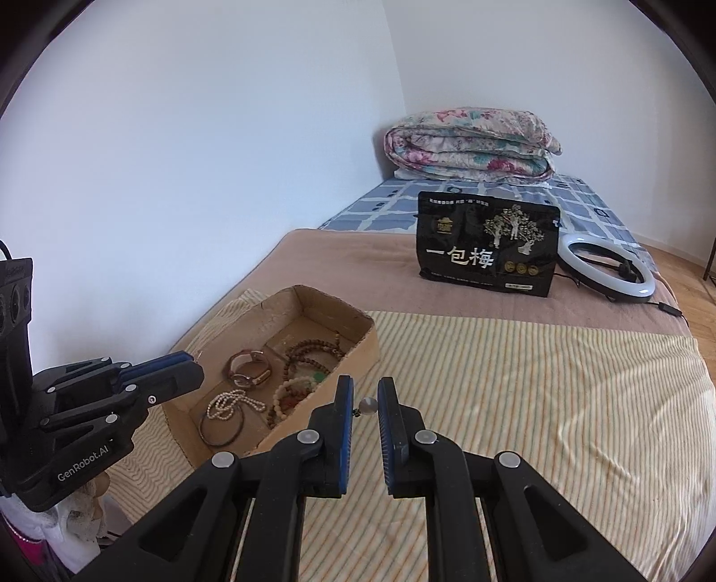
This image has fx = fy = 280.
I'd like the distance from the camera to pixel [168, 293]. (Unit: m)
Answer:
0.440 metres
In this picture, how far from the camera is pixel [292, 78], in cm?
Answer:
55.6 centimetres
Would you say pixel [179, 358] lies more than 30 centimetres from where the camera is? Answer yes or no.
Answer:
no
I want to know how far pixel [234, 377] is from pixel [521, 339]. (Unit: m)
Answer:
0.383 metres
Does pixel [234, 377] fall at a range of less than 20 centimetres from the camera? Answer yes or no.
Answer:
no
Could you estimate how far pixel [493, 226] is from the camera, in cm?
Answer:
37.9 centimetres
